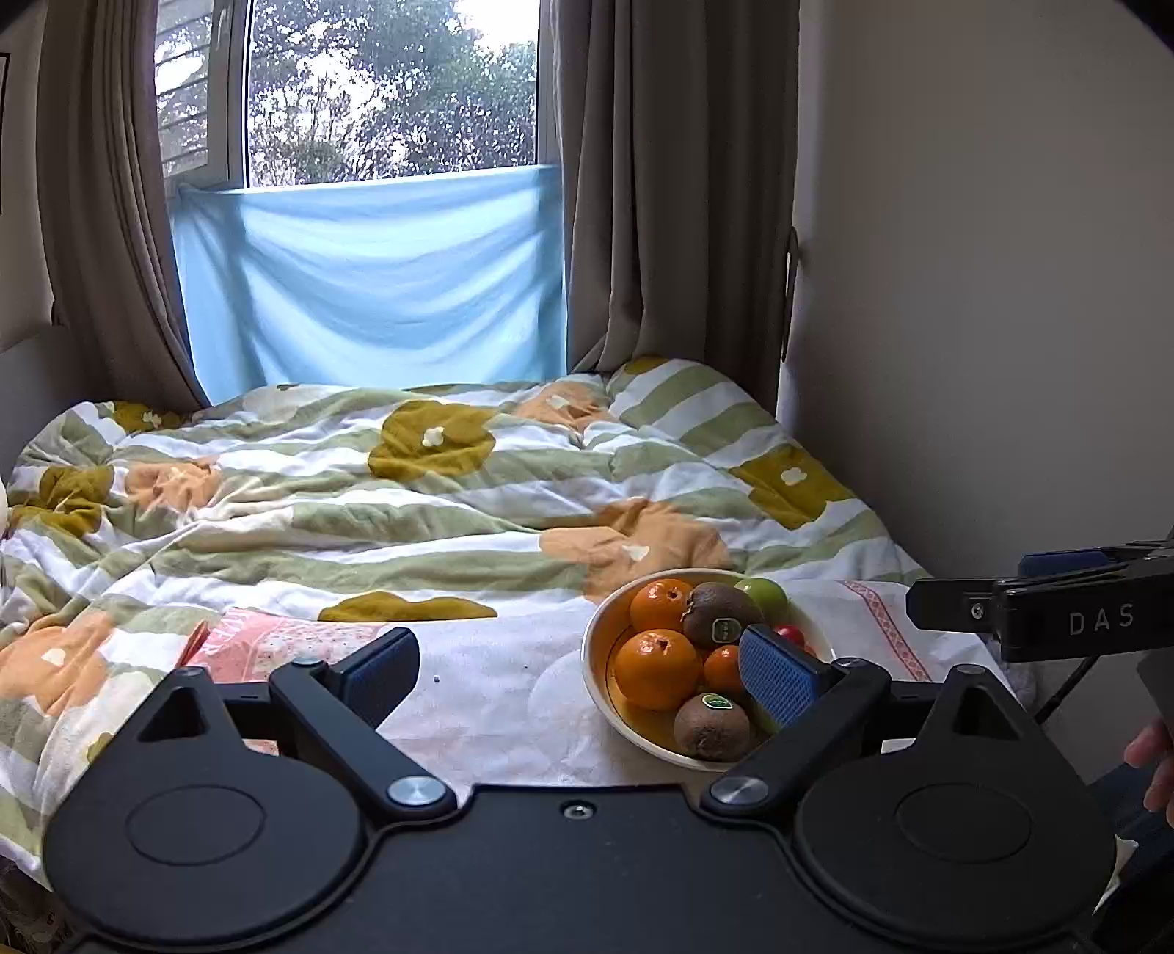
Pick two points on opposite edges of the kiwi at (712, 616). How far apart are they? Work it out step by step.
Physical span ≈ 5.2 cm
Opposite edges: (686, 635), (745, 593)
Apparent span = √((745 - 686)² + (635 - 593)²) = 72 px
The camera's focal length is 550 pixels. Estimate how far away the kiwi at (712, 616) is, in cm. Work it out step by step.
Depth = focal length × physical span / apparent span = 550 × 5.2 / 72 = 39.7 cm
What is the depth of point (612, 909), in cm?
4.4
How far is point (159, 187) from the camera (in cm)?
94.9
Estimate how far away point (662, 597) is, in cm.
41.5
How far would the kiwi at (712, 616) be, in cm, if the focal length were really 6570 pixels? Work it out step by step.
Depth = focal length × physical span / apparent span = 6570 × 5.2 / 72 = 474.5 cm
